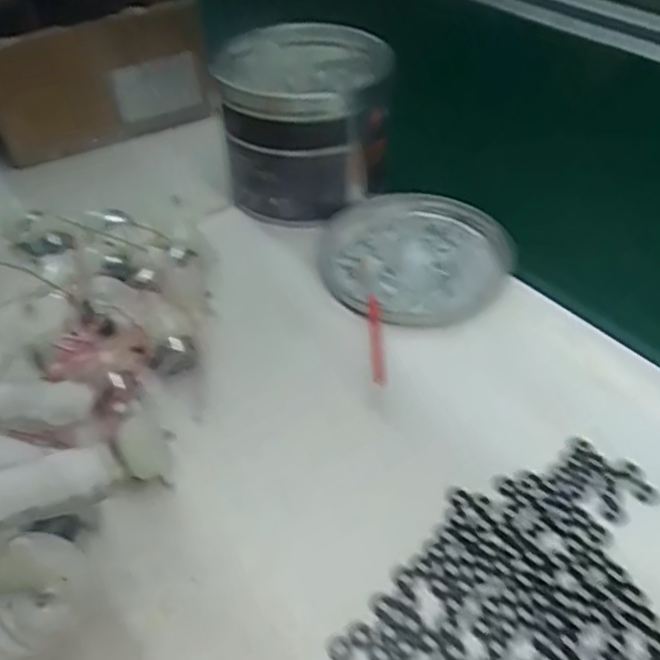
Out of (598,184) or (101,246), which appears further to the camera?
(598,184)

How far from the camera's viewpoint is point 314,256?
45.5 cm

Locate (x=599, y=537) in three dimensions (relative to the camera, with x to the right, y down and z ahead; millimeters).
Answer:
(128, 99, 303)

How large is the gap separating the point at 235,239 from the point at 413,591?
274mm

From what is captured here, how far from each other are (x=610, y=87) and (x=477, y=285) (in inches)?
18.13

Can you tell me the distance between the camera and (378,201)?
19.15 inches

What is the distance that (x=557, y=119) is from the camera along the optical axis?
2.447ft

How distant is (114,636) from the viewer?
10.79 inches

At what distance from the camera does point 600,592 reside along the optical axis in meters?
0.284

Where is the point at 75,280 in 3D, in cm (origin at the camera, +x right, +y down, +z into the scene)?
(-15.5, -3.0, 39.0)

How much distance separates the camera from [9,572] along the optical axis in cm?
21.5

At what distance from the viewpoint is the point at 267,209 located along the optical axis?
476 millimetres

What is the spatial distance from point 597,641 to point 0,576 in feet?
0.772

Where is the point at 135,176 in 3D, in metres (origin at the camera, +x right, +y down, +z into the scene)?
(-0.192, -0.152, 0.631)

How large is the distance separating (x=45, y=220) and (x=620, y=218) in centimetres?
67.8

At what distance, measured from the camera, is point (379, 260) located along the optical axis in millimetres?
442

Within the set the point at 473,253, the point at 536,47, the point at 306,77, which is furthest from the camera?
the point at 536,47

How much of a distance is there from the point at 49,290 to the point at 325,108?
0.695 feet

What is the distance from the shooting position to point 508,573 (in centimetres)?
29.1

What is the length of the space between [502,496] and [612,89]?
0.612 metres

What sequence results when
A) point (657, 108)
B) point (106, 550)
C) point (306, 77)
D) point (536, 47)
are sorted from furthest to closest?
point (657, 108)
point (536, 47)
point (306, 77)
point (106, 550)

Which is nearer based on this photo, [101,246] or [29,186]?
[101,246]

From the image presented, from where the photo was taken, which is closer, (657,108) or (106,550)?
(106,550)
